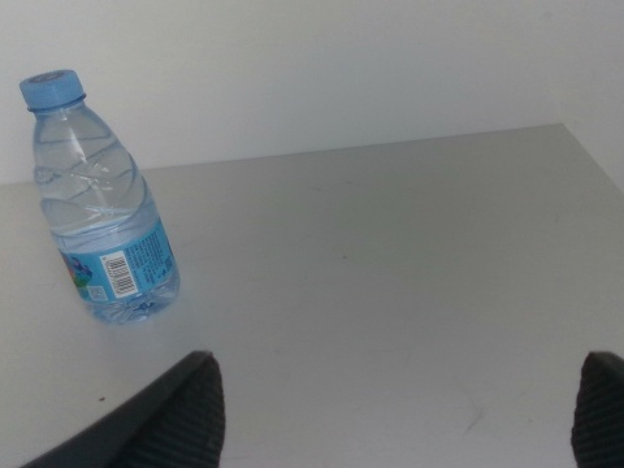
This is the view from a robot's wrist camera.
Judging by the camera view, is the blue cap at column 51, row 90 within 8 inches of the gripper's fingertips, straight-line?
No.
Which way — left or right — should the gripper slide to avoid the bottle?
right
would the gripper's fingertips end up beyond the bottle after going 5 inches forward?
No.
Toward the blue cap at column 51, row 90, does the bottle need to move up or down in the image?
up
